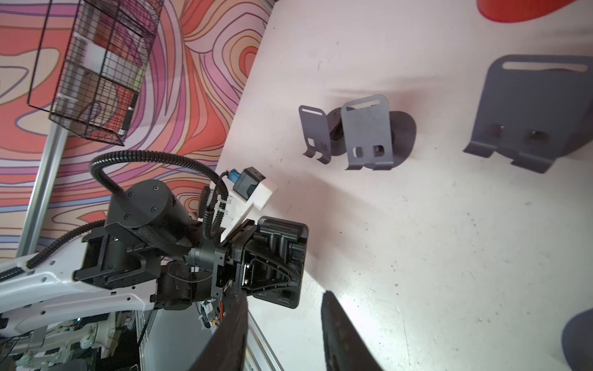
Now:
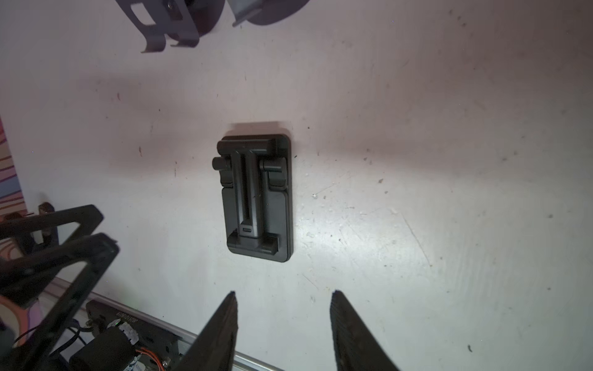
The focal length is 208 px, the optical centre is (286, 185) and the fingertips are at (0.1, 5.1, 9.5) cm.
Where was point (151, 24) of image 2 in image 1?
[312, 146]
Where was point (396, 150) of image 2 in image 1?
[412, 272]
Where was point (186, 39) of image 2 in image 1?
[324, 158]
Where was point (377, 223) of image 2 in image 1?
[385, 310]
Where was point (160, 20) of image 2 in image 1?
[317, 146]
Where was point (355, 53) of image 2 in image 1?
[407, 206]
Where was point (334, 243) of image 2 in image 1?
[354, 306]
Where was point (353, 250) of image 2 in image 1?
[364, 318]
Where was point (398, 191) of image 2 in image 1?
[404, 298]
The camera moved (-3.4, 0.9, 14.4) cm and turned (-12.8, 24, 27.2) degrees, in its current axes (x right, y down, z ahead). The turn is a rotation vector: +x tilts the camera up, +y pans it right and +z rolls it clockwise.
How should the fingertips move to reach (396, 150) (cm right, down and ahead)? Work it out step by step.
In image 1: (412, 272)
Lens distortion: small
With the camera's turn undone = (412, 272) rotated by (12.8, -24, -27.2) degrees = (323, 178)
Shift in x = 323 − 396 = -73 px
Pixels from centre = 323 − 286 = 37 px
Depth = (focal length × move right − pixels from centre × move ahead) ÷ shift = (208 × (-3.4) − 37 × 14.4) ÷ (-73) = (-707.2 − 532.8) ÷ (-73) = -1240 ÷ (-73) = 17.0 cm
Right of the camera ≈ 9.0 cm
Down from the camera ≈ -2.7 cm
From the fingertips = (right, down, depth) − fingertips = (9.0, -2.7, 17.0) − (0.1, 5.1, 9.5) = (8.9, -7.8, 7.5) cm
Would closing now pinch that exact spot? no
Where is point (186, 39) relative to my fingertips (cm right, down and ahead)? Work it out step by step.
In image 1: (324, 158)
Lens distortion: small, but non-square pixels can throw off triangulation
Depth by eye ≈ 17.7 cm
Right of the camera ≈ -8.5 cm
Down from the camera ≈ -11.6 cm
From the fingertips = (right, down, depth) − fingertips = (-8.5, -11.6, 17.7) − (0.1, 5.1, 9.5) = (-8.6, -16.7, 8.2) cm
Would closing now pinch that exact spot? no
